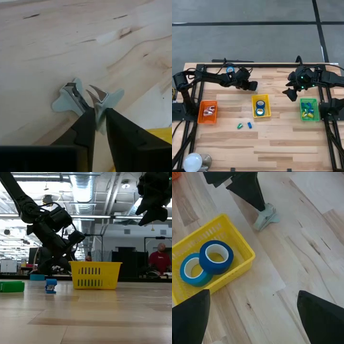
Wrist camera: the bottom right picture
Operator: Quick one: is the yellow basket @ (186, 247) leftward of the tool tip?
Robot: yes
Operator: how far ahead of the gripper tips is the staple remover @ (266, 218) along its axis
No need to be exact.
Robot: 24 cm
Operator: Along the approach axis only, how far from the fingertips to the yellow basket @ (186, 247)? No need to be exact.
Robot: 23 cm
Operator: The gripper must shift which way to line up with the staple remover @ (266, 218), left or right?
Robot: right
